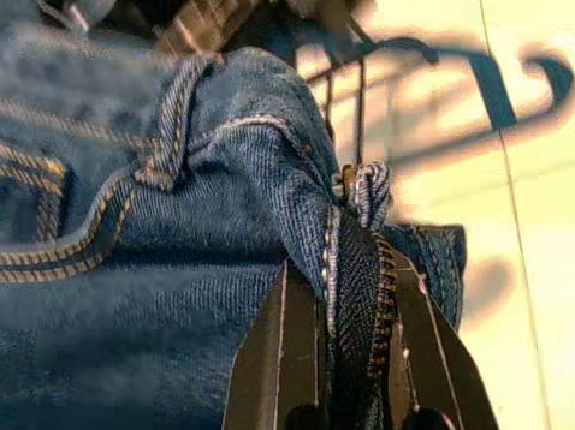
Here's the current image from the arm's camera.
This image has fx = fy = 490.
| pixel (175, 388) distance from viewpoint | 125mm |
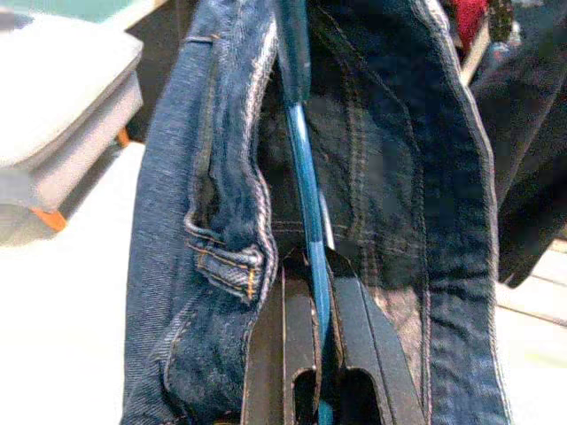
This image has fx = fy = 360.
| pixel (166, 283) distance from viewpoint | 131mm |
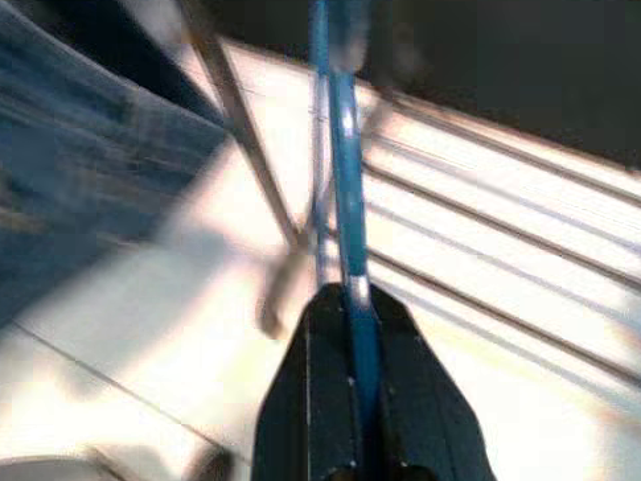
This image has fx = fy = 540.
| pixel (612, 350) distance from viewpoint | 702mm |
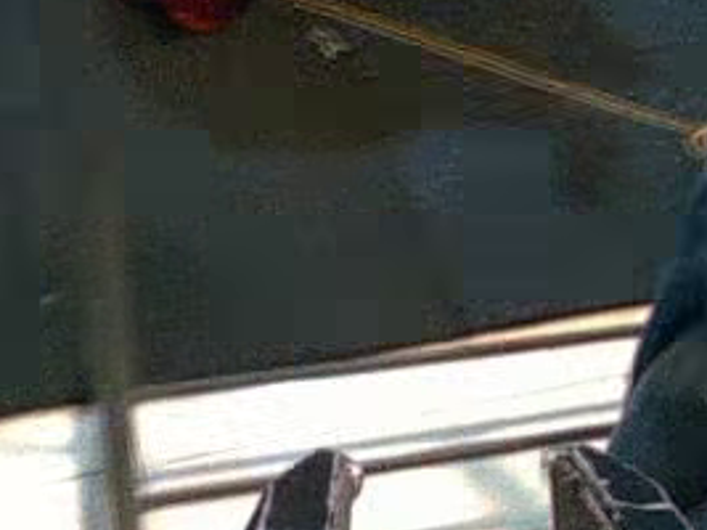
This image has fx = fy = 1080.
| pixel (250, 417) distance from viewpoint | 1030mm |
